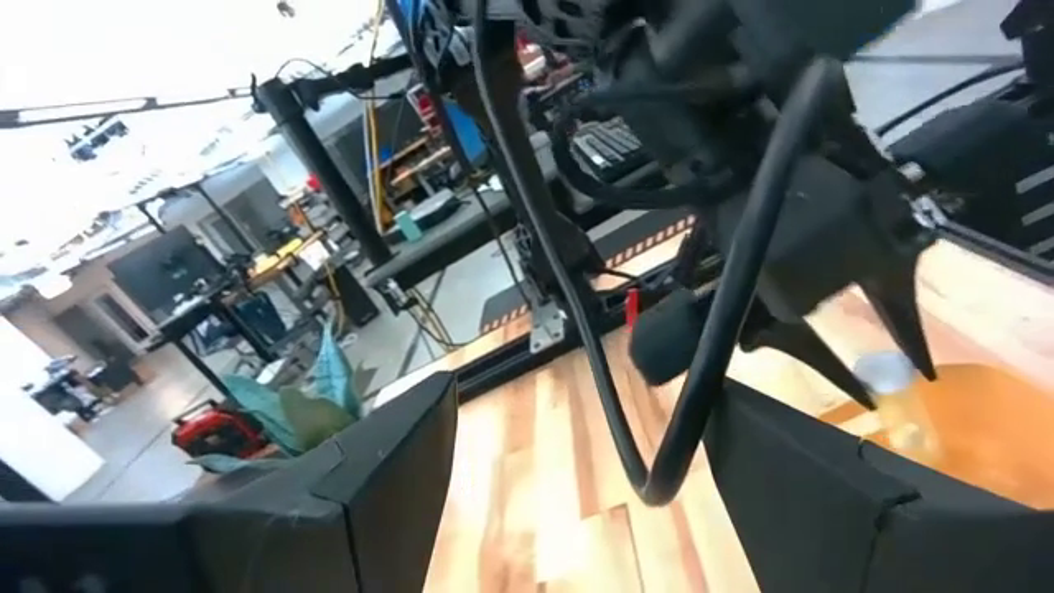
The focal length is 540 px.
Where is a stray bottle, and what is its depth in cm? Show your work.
Location: (883, 369)
Opposite edges: (879, 418), (920, 398)
Apparent size = sqrt((920 - 879)**2 + (418 - 398)**2) = 46 px
Actual size ~ 2.2 cm
Depth = focal length * actual size / apparent size = 540 * 2.2 / 46 = 25.8 cm
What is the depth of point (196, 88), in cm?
406.7
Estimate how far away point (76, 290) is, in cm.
446.8
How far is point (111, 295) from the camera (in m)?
4.57
